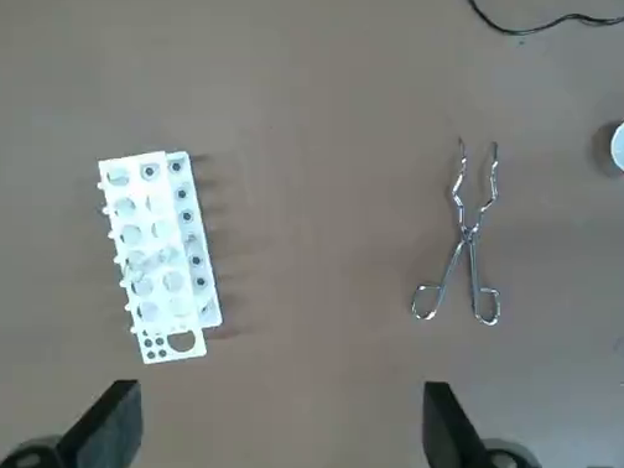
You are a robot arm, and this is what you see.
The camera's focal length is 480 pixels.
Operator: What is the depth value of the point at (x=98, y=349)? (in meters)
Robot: roughly 0.62 m
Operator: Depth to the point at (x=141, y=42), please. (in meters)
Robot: roughly 0.55 m
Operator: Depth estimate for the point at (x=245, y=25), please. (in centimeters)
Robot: roughly 55 cm
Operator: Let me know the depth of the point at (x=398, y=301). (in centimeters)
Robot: roughly 61 cm
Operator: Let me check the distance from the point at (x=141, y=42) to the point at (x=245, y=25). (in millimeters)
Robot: roughly 122 mm
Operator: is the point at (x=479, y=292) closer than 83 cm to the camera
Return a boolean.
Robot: true
